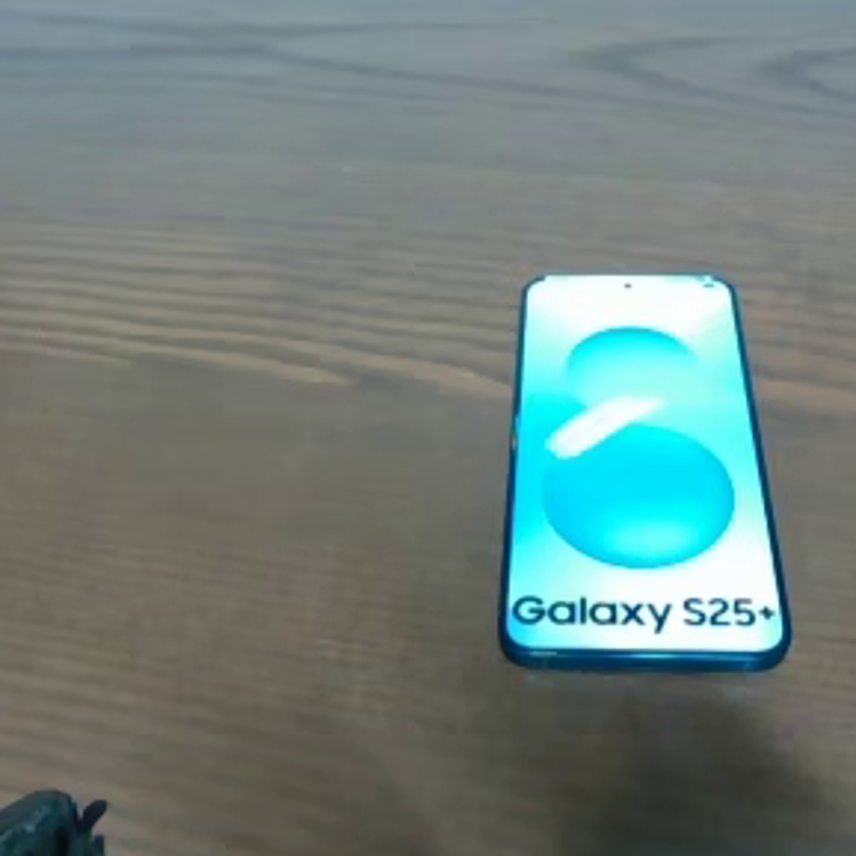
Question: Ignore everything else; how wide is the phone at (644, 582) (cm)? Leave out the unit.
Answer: 7.3

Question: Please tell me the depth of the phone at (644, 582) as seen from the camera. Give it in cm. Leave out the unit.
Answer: 25.6

